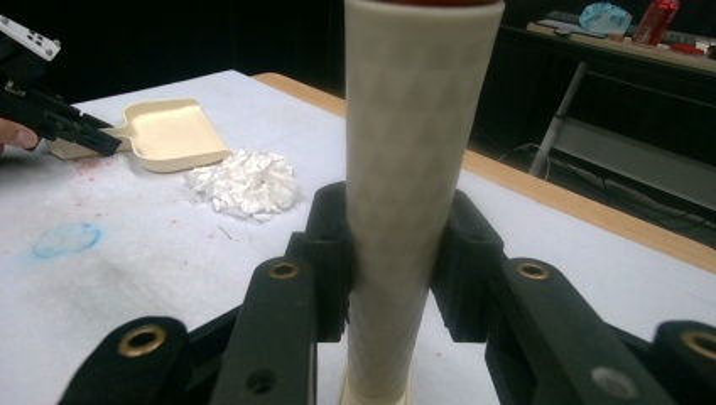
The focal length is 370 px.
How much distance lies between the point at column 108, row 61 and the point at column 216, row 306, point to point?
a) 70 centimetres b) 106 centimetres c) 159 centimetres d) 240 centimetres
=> b
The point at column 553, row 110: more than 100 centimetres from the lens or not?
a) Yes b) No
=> a
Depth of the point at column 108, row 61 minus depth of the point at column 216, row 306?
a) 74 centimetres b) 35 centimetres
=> a
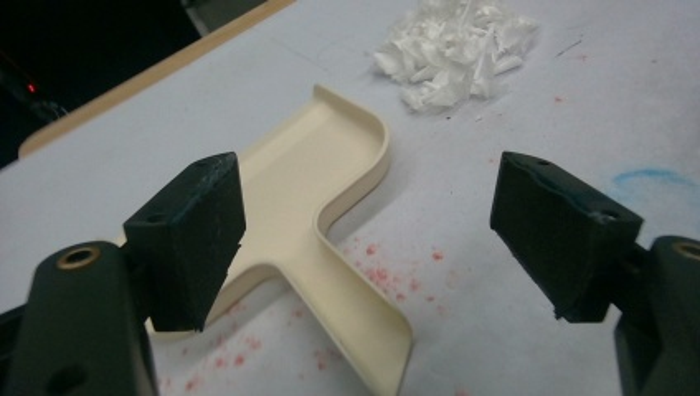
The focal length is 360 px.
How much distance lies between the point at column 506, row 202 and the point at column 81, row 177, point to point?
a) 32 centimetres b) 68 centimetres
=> a
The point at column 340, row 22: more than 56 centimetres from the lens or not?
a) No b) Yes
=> a
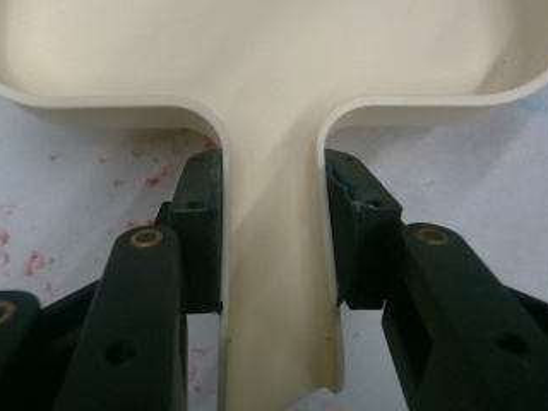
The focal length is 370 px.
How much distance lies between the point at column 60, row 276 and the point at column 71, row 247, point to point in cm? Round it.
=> 1 centimetre
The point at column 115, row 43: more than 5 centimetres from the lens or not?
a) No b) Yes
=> b
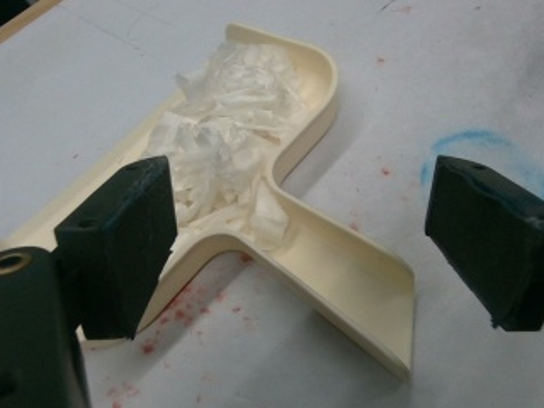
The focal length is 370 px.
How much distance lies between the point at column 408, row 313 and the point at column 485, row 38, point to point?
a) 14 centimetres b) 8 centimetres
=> a
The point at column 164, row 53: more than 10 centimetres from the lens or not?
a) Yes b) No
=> a
